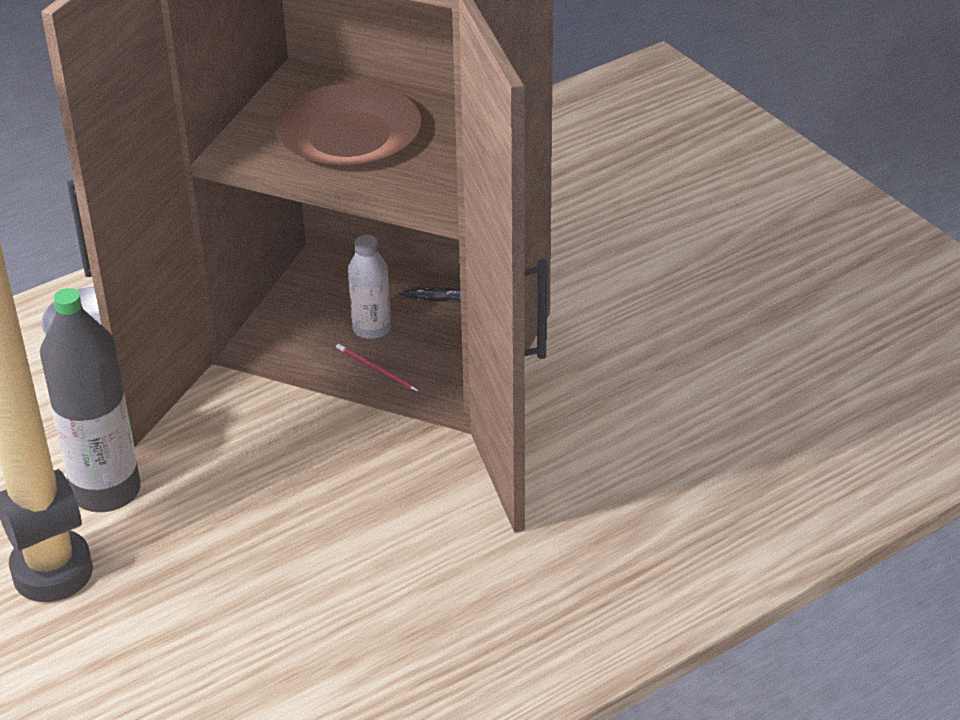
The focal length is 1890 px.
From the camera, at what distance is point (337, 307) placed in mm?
2631

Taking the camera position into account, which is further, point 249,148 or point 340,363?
point 340,363

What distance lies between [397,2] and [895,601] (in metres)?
1.46

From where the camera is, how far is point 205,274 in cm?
246.4

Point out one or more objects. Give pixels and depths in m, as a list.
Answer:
- marker [434,294]: 2.626 m
- pen [376,367]: 2.524 m

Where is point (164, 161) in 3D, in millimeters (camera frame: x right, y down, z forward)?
(-385, -242, 2309)

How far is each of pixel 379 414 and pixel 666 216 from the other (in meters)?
0.59

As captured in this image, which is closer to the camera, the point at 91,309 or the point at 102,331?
the point at 102,331

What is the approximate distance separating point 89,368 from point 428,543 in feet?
1.50

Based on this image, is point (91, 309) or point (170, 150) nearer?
point (170, 150)

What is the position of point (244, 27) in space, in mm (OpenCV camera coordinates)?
(-298, -421, 2397)

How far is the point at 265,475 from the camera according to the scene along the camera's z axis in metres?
2.40

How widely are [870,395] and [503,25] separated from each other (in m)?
0.73

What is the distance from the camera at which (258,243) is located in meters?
2.59

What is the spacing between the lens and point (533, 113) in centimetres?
235.0

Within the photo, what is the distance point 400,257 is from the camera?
2.68 meters

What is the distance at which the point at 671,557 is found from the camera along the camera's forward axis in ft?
7.50

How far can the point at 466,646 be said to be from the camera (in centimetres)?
218.4
